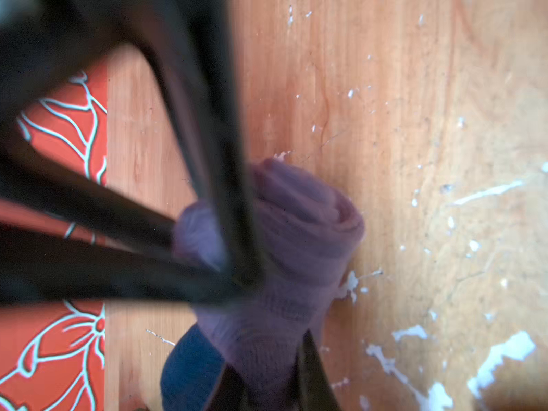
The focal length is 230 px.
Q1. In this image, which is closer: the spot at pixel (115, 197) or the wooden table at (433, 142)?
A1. spot at pixel (115, 197)

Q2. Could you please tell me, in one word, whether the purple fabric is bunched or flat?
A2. Bunched

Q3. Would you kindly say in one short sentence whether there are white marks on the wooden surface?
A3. Yes, there are white marks on the wooden surface.

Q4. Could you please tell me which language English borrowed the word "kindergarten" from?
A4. From German

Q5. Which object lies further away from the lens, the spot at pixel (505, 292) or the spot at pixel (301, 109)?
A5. spot at pixel (301, 109)

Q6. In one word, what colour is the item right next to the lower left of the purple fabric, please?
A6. Blue

